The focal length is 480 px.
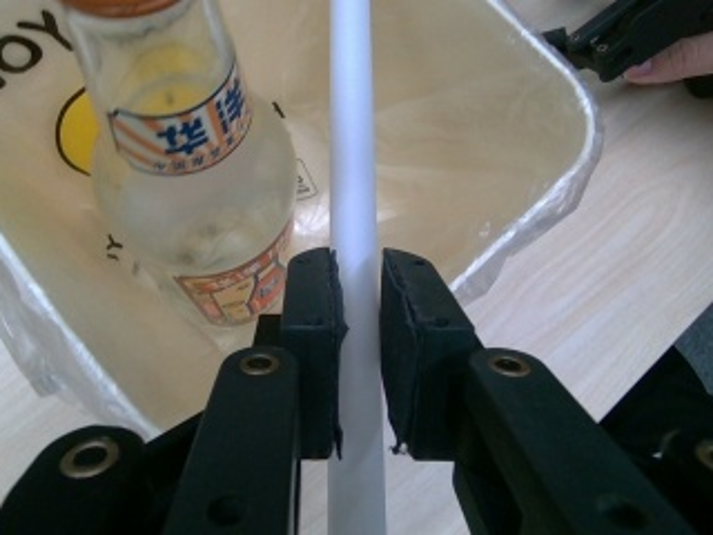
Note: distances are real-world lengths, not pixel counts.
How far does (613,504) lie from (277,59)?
23.9 cm

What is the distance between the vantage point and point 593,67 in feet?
0.953

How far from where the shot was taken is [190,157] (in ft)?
0.350

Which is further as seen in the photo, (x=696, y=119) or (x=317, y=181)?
(x=696, y=119)

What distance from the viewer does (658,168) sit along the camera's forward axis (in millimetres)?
325

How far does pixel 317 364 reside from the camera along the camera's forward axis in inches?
3.13

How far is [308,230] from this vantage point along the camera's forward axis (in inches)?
10.71

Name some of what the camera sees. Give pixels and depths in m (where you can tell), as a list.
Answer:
- white tube (355,134): 0.130 m
- clear bottle (188,190)

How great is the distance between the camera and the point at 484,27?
0.529 feet

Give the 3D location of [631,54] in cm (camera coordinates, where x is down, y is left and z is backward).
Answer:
(-11.6, -14.9, -27.5)

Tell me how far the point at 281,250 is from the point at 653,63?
255 millimetres

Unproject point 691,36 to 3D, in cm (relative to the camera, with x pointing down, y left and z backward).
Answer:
(-12.4, -17.9, -27.4)

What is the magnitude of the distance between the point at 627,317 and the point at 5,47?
321 mm

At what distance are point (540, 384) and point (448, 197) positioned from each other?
0.501 feet

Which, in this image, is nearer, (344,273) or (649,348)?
(344,273)

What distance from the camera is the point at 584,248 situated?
0.299 m

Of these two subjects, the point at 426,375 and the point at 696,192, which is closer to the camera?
the point at 426,375

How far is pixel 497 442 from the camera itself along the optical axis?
64mm
